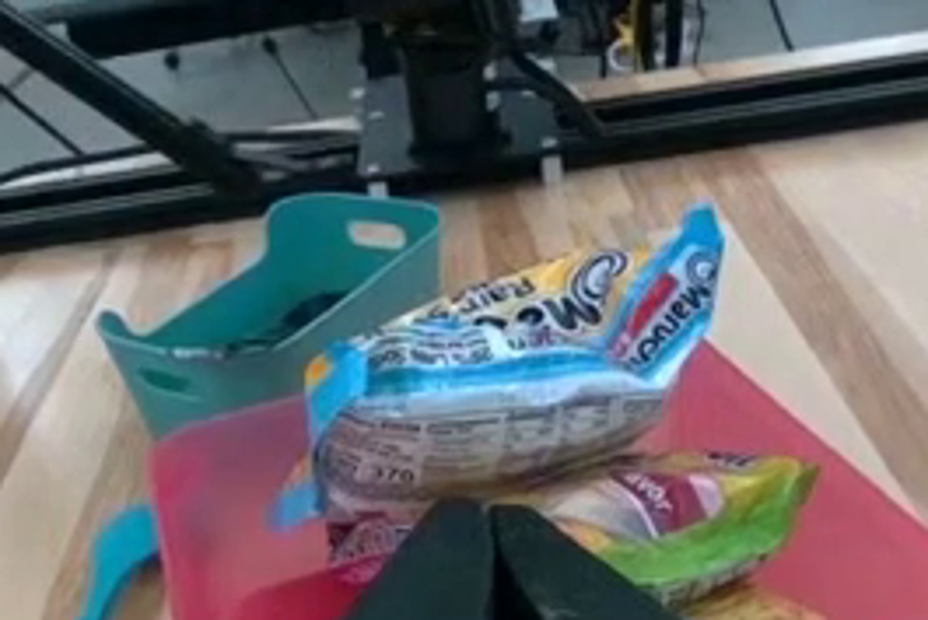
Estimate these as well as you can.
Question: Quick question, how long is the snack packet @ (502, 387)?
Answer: Approx. 115 millimeters.

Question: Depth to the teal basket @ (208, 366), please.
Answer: Approx. 442 millimeters.

